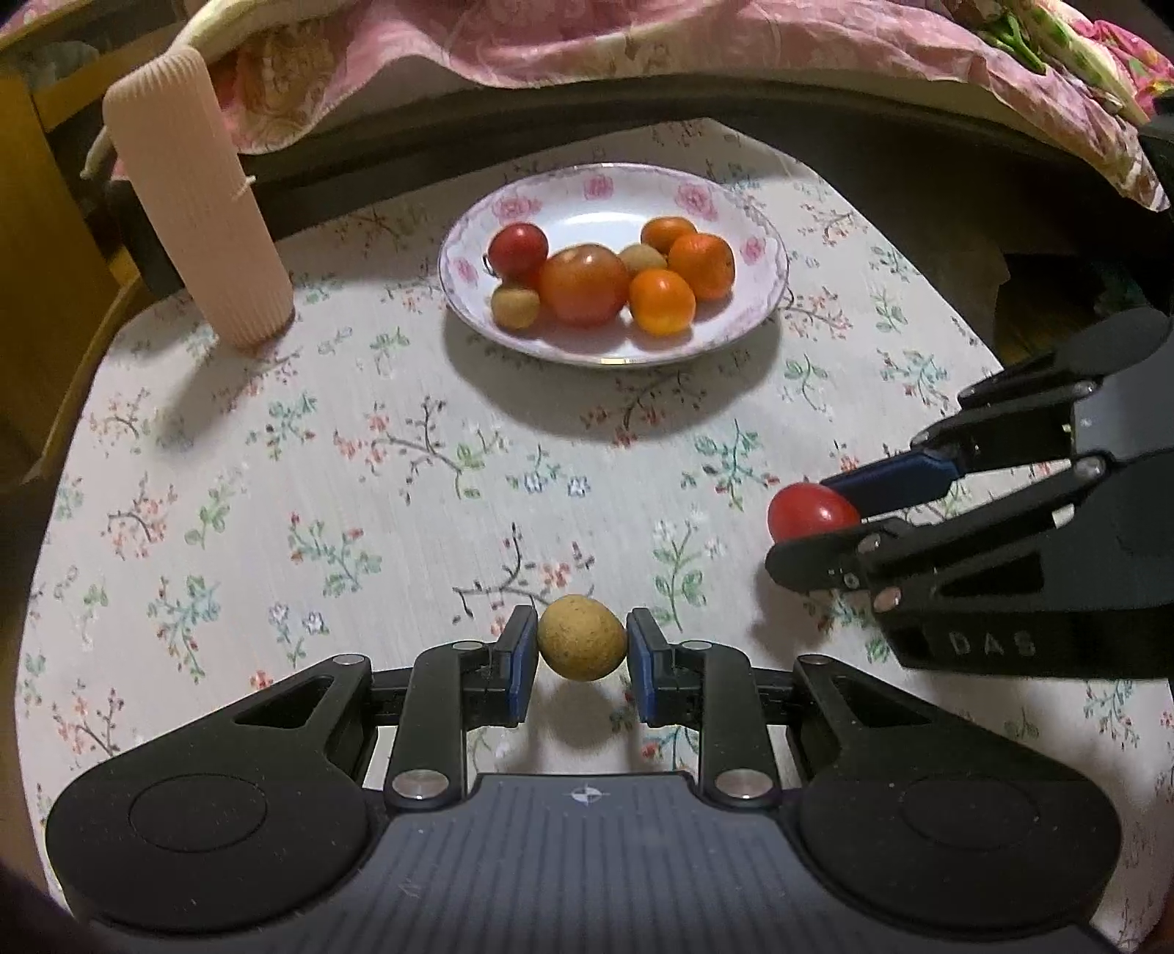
Drag the ribbed pink cylinder at (195, 197) horizontally toward the nearest side edge of the frame. Which of its sides is at the back, right or left?
[A] right
[B] left
A
From the camera's own point of view, is the red cherry tomato at (811, 509) toward its right or left?
[A] right
[B] left
A
To centre the ribbed pink cylinder at (195, 197) in view, should the wrist camera pan right or left?
[A] left
[B] right
A
Putting the small red tomato at (518, 248) into the spot the red cherry tomato at (811, 509) currently occupies means moving it which way in the image, left or right?
[A] left
[B] right
B
